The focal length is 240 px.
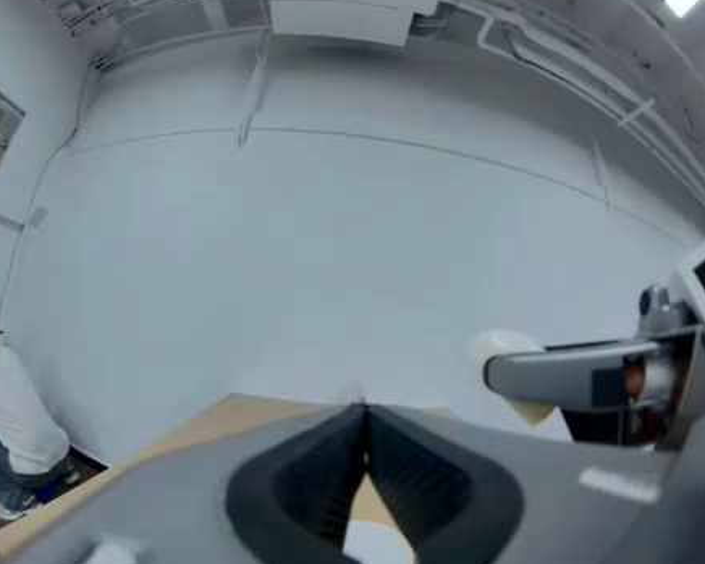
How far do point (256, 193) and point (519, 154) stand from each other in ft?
5.091

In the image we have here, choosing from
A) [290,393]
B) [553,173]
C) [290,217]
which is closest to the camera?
[290,393]

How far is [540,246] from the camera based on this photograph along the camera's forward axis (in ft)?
3.720

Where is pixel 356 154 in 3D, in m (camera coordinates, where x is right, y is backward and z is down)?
(0.020, -1.134, -0.635)

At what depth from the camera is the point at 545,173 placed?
1.225m

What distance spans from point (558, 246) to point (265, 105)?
1857 mm

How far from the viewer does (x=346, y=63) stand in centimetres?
127.4

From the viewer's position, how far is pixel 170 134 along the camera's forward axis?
1.095 m

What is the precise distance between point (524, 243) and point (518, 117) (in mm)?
988

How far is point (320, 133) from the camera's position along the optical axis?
1143 mm

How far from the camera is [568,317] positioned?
3.553ft

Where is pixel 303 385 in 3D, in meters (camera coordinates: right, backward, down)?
(-0.204, -0.949, 0.429)

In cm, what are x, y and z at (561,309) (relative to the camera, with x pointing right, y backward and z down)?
(114.0, -108.6, 14.4)

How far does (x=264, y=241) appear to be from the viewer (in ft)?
3.387

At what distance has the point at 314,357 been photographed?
971mm

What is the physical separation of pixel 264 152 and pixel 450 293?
112.6cm

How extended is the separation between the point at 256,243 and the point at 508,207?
4.216 feet

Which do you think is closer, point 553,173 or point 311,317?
point 311,317

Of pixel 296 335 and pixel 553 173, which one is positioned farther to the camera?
pixel 553 173

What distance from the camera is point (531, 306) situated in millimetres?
1074

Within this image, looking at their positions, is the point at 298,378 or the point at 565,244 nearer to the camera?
the point at 298,378

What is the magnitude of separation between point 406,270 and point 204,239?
92.9 cm

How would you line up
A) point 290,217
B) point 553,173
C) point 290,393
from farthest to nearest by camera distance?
point 553,173 > point 290,217 > point 290,393
